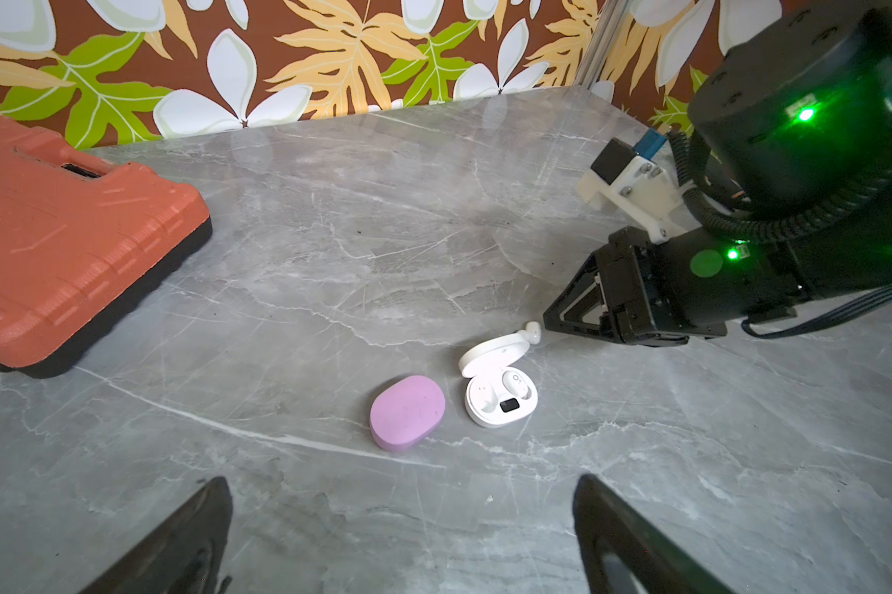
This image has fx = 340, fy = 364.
Question: Estimate how much forward motion is left before the fingertips draw even with the white charging case at (492, 406).
A: 24 cm B: 14 cm
Answer: B

Question: How far do I need to slide sideways to line up with the white charging case at (492, 406)?
A: right 7 cm B: left 7 cm
Answer: A

Question: Looking down the gripper's axis, how far ahead of the tips is the lilac charging case at (408, 406)?
A: 5 cm B: 13 cm C: 8 cm
Answer: B

